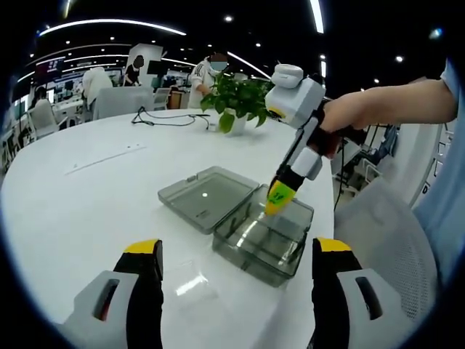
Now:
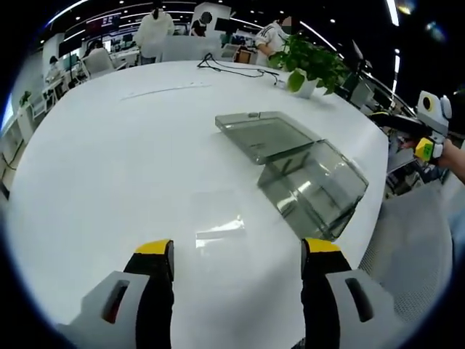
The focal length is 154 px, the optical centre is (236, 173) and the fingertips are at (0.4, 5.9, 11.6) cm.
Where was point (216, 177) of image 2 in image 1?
[173, 253]
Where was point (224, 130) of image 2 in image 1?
[167, 204]
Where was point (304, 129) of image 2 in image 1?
[242, 179]
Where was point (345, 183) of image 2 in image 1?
[292, 216]
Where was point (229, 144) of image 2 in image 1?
[175, 216]
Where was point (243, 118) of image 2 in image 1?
[182, 186]
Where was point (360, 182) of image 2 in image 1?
[305, 210]
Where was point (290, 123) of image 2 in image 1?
[227, 175]
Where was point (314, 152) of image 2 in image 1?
[256, 198]
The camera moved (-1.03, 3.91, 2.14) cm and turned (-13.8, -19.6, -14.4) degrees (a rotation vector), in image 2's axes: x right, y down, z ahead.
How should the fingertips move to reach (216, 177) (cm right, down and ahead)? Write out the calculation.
In image 1: (173, 253)
Lens distortion: too large to triangulate
Depth ≈ 19.4 cm
Right of the camera = (x - centre x) · depth / focal length = (216 - 236) · 19.4 / 154 = -2.5 cm
Down from the camera = (y - centre y) · depth / focal length = (177 - 173) · 19.4 / 154 = 0.5 cm
From the fingertips = (right, down, depth) - fingertips = (-2.5, 0.5, 19.4) - (0.4, 5.9, 11.6) = (-2.9, -5.4, 7.8) cm
Would the fingertips close on that exact spot? no
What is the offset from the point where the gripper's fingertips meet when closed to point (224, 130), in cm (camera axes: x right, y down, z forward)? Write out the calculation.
In image 1: (167, 204)
Lens distortion: too large to triangulate
Depth ≈ 22.4 cm
Right of the camera ≈ -1.8 cm
Down from the camera ≈ -6.5 cm
From the fingertips = (right, down, depth) - fingertips = (-1.8, -6.5, 22.4) - (0.4, 5.9, 11.6) = (-2.2, -12.4, 10.8) cm
Would the fingertips close on that exact spot? no
